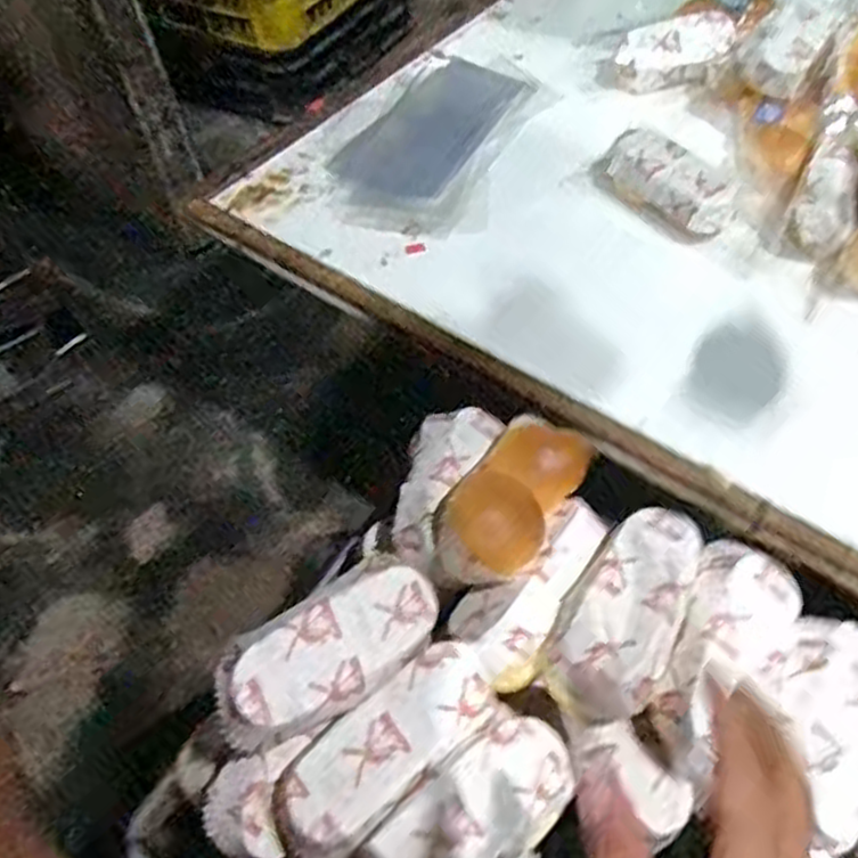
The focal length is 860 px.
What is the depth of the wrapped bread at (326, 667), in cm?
53.6
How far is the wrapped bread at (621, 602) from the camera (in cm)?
55.4
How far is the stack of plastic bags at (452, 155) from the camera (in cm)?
95.0
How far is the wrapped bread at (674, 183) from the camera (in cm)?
84.6
